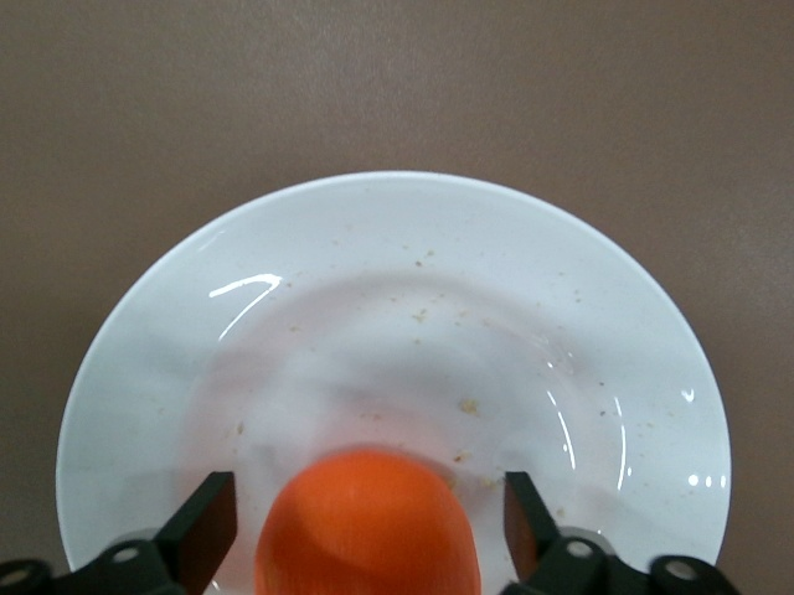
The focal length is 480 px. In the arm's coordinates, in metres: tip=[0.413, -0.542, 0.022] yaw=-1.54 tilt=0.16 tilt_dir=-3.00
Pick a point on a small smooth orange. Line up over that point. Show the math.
Small smooth orange: at (367, 521)
Where the gripper would land: (370, 484)
Error right in the picture: about 0.000 m
Error up in the picture: about 0.004 m
Picture right, in the arm's axes = (cos(yaw), sin(yaw)) = (cos(-1.54), sin(-1.54)) = (0.031, -1.000)
Picture up, in the arm's axes = (-sin(yaw), cos(yaw)) = (1.000, 0.031)
Move = error right * picture right + error up * picture up = 0.000 * (0.031, -1.000) + 0.004 * (1.000, 0.031) = (0.004, 0.000) m
Target = tip + move = (0.413, -0.542) + (0.004, 0.000) = (0.417, -0.542) m
Length of the move = sqrt(0.004^2 + 0.000^2) = 0.004 m
Lined up before the move (within 0.02 m)? 0.004 < 0.02, so yes
